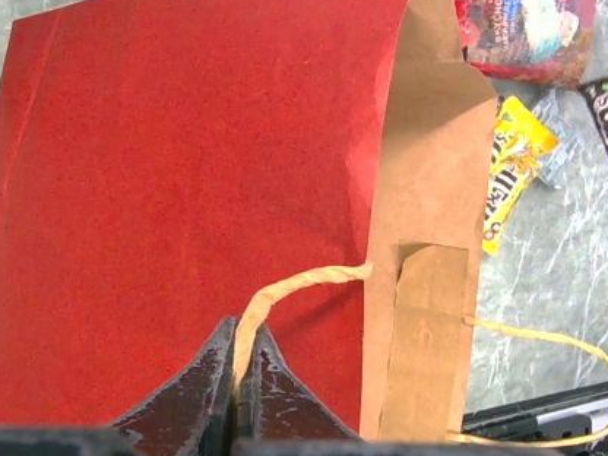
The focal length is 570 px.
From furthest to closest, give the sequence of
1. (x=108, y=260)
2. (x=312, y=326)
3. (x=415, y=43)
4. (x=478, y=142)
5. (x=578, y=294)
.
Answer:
1. (x=578, y=294)
2. (x=478, y=142)
3. (x=415, y=43)
4. (x=108, y=260)
5. (x=312, y=326)

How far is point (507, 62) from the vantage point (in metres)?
0.576

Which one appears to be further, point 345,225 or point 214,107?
point 214,107

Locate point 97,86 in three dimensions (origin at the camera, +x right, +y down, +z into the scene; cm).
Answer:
(-9.5, -6.5, 26.2)

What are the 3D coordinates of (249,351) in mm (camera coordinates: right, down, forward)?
(-11, 25, 116)

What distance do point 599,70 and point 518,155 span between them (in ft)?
0.834

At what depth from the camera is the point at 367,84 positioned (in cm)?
18.0

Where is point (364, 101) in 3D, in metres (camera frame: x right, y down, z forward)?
(0.018, -0.038, 0.179)

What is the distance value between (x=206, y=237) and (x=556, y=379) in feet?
1.925

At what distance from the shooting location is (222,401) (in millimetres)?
90

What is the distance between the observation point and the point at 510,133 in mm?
563

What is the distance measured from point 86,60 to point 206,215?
128mm

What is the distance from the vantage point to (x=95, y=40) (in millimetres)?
278

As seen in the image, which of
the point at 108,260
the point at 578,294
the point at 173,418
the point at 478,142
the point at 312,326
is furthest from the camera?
the point at 578,294

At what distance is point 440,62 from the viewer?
267mm

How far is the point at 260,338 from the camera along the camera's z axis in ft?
0.413

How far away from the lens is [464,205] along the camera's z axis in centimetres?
32.9

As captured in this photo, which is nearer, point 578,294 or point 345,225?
point 345,225

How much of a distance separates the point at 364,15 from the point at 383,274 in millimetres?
186

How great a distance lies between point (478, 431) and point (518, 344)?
0.107 metres

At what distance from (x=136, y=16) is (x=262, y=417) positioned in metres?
0.231

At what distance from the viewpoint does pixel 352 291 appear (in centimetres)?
16.6

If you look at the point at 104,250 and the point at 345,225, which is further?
the point at 104,250
